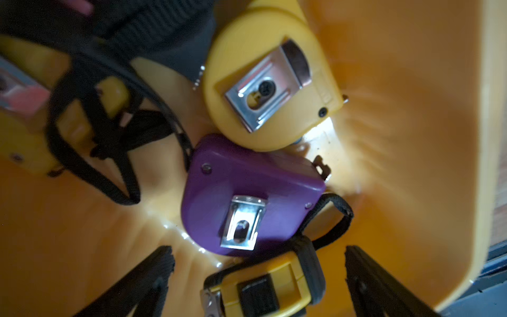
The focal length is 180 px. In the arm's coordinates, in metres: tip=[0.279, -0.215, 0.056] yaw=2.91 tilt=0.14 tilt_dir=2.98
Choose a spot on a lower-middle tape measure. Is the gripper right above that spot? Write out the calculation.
Lower-middle tape measure: pixel (261, 288)
Going straight down, the gripper lands at: (253, 242)
Offset right in the picture ~ 0.002 m
Offset up in the picture ~ -0.015 m
Picture right, in the arm's axes = (cos(yaw), sin(yaw)) = (cos(2.91), sin(2.91)) = (-0.973, 0.230)
Picture up, in the arm's axes = (-sin(yaw), cos(yaw)) = (-0.230, -0.973)
Move = offset right * picture right + offset up * picture up = 0.002 * (-0.973, 0.230) + (-0.015) * (-0.230, -0.973) = (0.002, 0.015) m
New position = tip + move = (0.279, -0.215) + (0.002, 0.015) = (0.281, -0.200) m
Distance to move = sqrt(0.002**2 + 0.015**2) = 0.015 m
Lined up (within 0.02 m)? 0.015 < 0.02, so yes
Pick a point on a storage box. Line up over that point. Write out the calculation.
Storage box: pixel (411, 138)
Going straight down, the gripper lands at: (253, 242)
Offset right in the picture ~ 0.069 m
Offset up in the picture ~ 0.059 m
Picture right, in the arm's axes = (cos(yaw), sin(yaw)) = (cos(2.91), sin(2.91)) = (-0.973, 0.230)
Picture up, in the arm's axes = (-sin(yaw), cos(yaw)) = (-0.230, -0.973)
Move = offset right * picture right + offset up * picture up = 0.069 * (-0.973, 0.230) + 0.059 * (-0.230, -0.973) = (-0.081, -0.042) m
New position = tip + move = (0.279, -0.215) + (-0.081, -0.042) = (0.198, -0.257) m
Distance to move = sqrt((-0.081)**2 + (-0.042)**2) = 0.091 m
Lined up before the move (within 0.02 m)? 0.091 >= 0.02, so no
